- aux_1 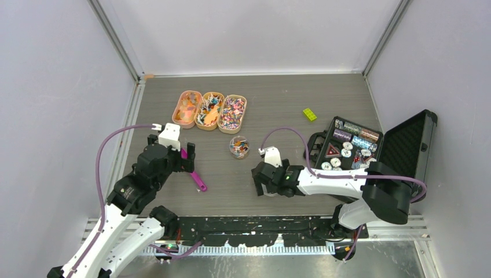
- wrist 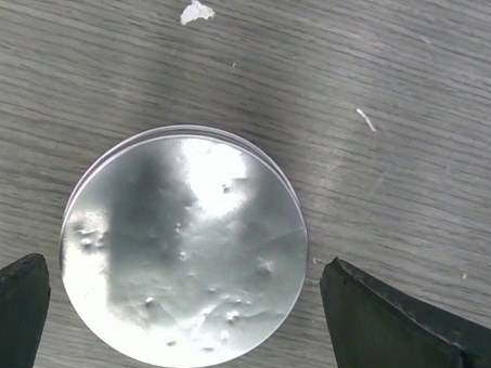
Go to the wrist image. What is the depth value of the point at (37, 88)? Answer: 14.6 centimeters
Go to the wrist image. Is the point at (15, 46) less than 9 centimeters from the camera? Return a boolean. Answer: false
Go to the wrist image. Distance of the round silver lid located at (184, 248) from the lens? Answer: 13.5 centimeters
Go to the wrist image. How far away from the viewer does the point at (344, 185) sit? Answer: 16.6 centimeters
